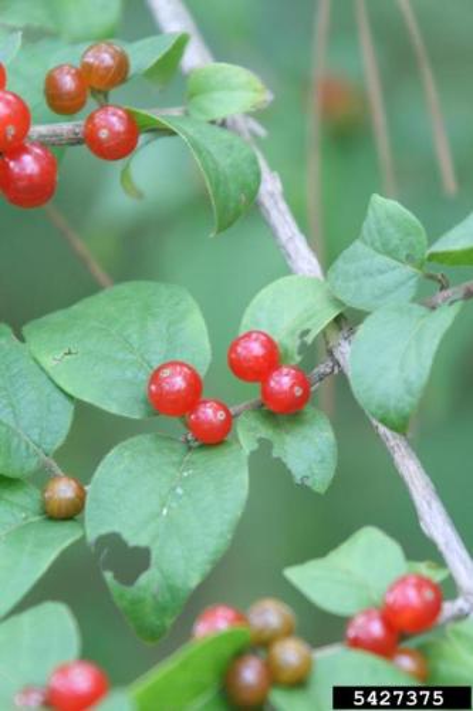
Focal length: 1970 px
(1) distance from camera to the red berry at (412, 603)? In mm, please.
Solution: 221
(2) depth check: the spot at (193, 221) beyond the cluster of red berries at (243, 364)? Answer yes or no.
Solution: Yes.
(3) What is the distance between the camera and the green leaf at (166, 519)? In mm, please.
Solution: 241
